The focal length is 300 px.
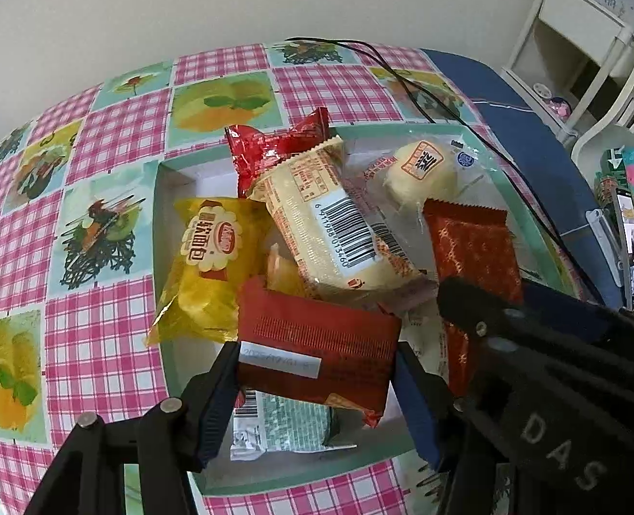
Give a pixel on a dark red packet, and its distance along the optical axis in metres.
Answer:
(315, 351), 0.107 metres

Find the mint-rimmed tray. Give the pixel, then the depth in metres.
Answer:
(225, 475), 0.136 metres

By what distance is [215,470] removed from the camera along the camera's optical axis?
0.137 metres

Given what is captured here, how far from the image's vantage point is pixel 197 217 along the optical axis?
15.5cm

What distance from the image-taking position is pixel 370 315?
0.370 ft

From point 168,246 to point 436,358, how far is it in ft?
0.630

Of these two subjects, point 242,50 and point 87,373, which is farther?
point 242,50

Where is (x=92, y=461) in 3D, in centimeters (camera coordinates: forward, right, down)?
(4.4, -5.5, 4.9)

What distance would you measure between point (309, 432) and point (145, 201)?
216 mm

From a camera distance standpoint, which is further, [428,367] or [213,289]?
[428,367]

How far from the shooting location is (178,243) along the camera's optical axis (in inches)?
7.81

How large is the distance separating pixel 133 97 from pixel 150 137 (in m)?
0.105

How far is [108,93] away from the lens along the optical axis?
0.286 meters

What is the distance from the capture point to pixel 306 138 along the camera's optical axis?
7.69 inches

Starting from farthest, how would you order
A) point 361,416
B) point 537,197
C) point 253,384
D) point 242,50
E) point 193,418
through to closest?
point 242,50 → point 537,197 → point 361,416 → point 253,384 → point 193,418

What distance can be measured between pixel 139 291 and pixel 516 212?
31.8cm

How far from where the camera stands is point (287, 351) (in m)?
0.106

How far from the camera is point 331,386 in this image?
0.104 m

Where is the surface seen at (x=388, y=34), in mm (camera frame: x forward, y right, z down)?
(380, 118, -371)
